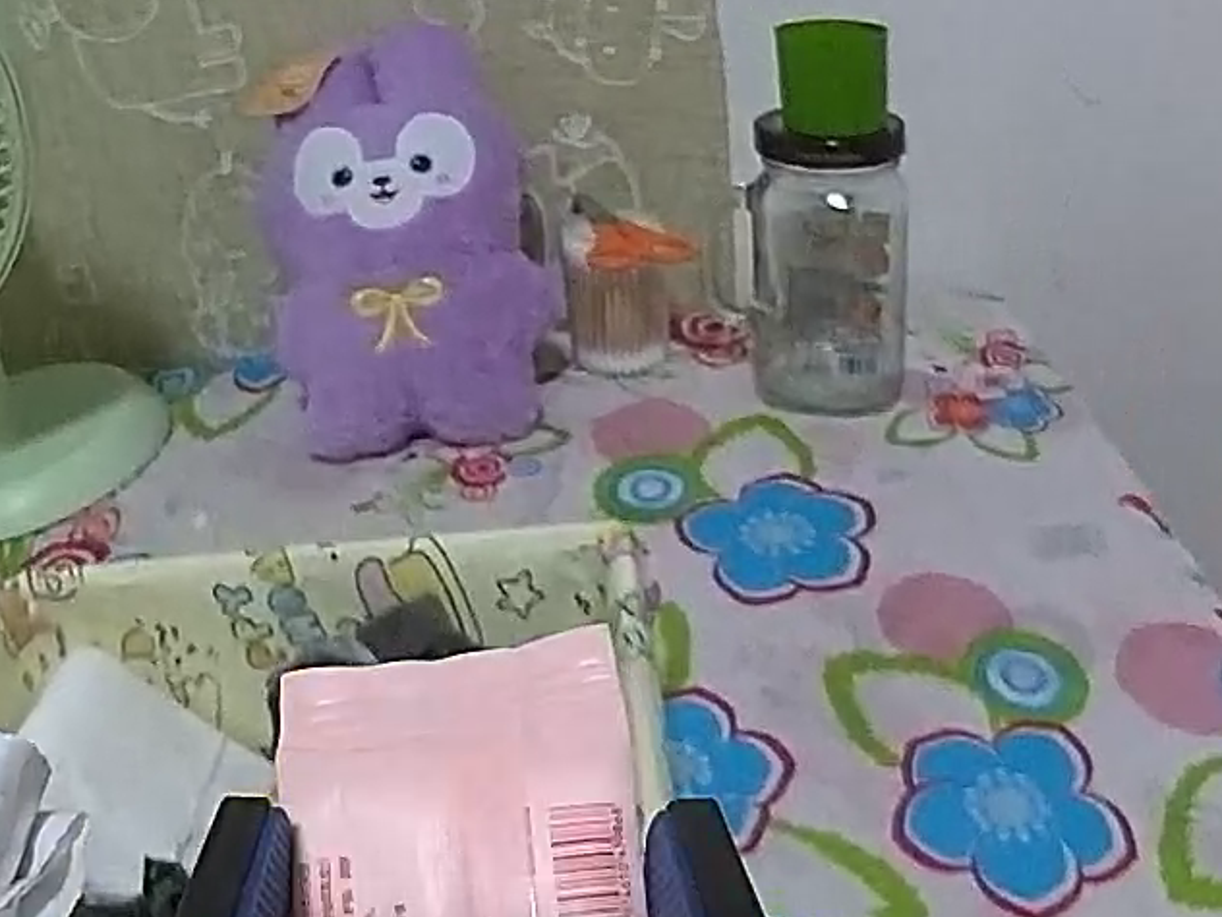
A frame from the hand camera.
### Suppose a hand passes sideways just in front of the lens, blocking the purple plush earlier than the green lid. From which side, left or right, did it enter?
left

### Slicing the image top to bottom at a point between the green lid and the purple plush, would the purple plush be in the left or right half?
left

